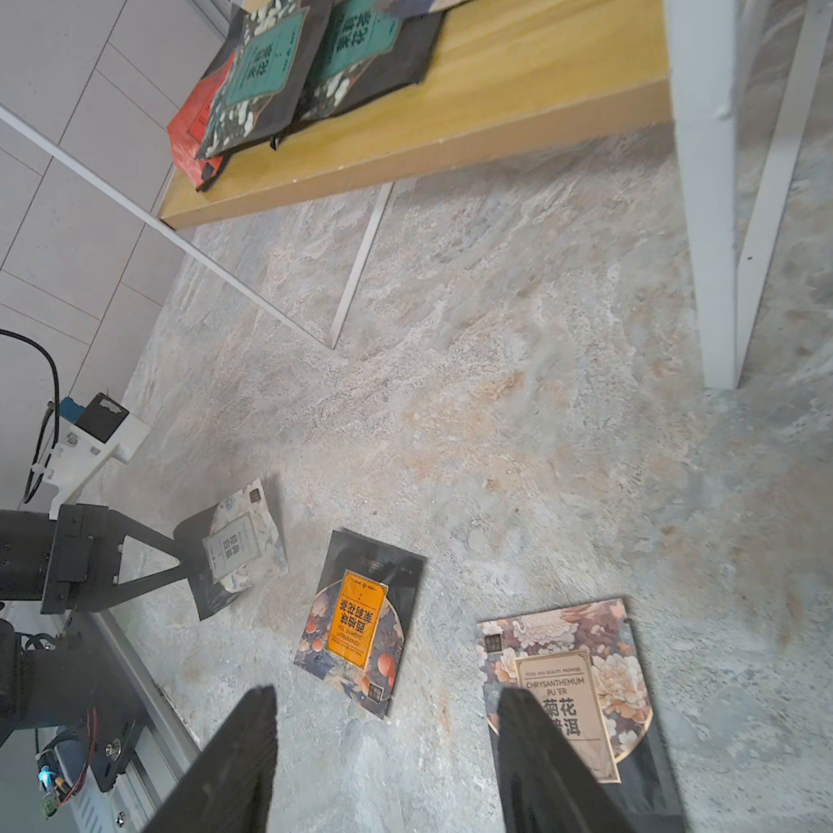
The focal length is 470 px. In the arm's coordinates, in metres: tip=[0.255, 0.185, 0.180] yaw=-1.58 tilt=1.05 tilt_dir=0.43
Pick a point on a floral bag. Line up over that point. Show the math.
Floral bag: pixel (570, 693)
Where the gripper would land: (597, 692)
Gap right in the image ≈ -0.013 m
Gap up in the image ≈ 0.000 m
Image right, in the arm's axes = (cos(yaw), sin(yaw)) = (cos(-1.58), sin(-1.58)) = (-0.009, -1.000)
Image up, in the arm's axes = (-sin(yaw), cos(yaw)) = (1.000, -0.009)
Move = gap right × image right + gap up × image up = -0.013 × (-0.009, -1.000) + 0.000 × (1.000, -0.009) = (0.000, 0.013) m
Goal = tip + move = (0.255, 0.185) + (0.000, 0.013) = (0.255, 0.198) m
Length of the move = √(0.000² + 0.013²) = 0.013 m
Lined up already (within 0.02 m)? 0.013 < 0.02, so yes
